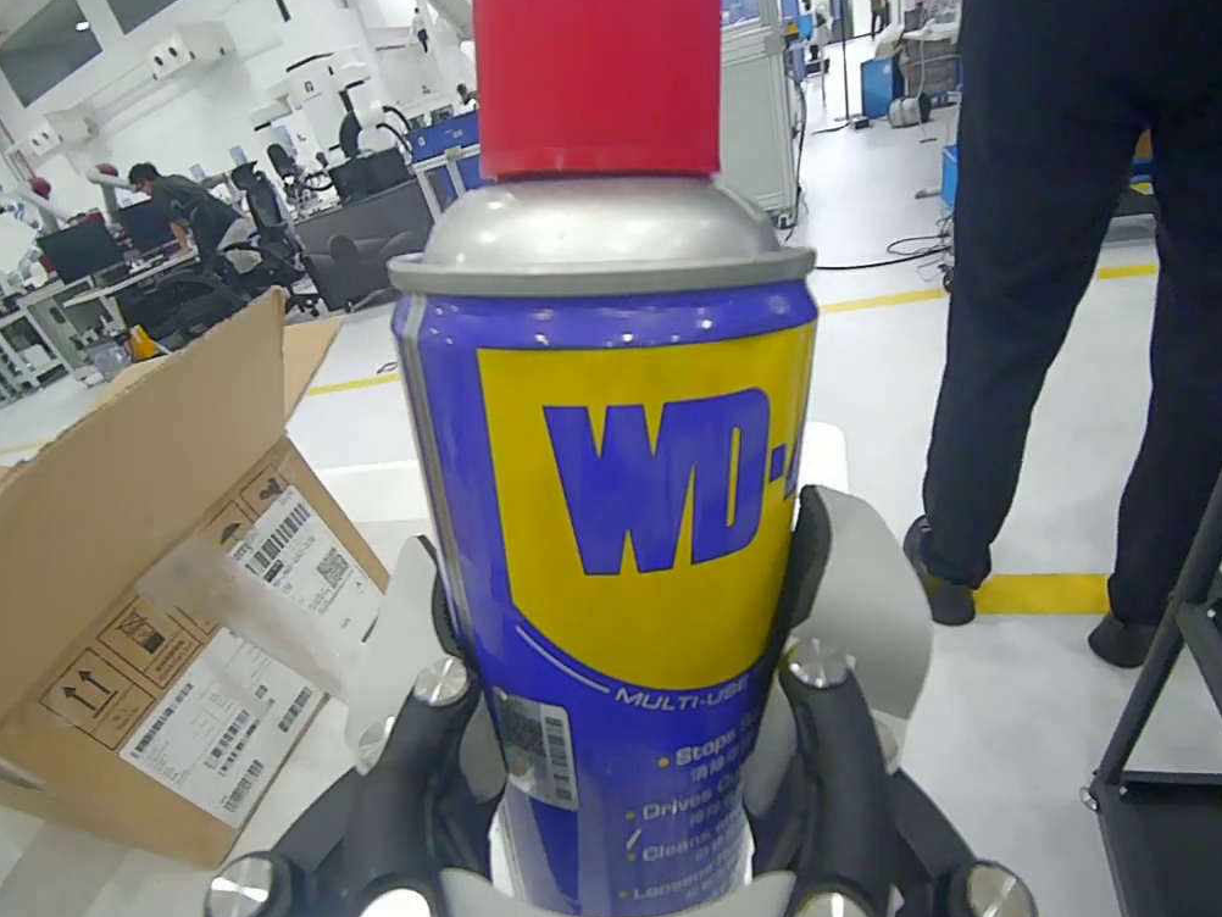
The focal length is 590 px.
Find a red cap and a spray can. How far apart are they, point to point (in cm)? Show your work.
Red cap: pixel (593, 15), depth ≈ 6.7 cm
Spray can: pixel (604, 328), depth ≈ 6.8 cm
Gap in the image plane ≈ 3.8 cm
Depth gap = 6.8 − 6.7 = 0.1 cm
Straight-line distance = √(gap in the image plane² + depth gap²) = √(3.8² + 0.1²) = 3.8 cm
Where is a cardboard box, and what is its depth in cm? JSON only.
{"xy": [110, 712], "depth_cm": 28.6}
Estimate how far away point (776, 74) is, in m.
2.623
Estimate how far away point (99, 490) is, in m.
0.253
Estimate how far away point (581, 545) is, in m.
0.079
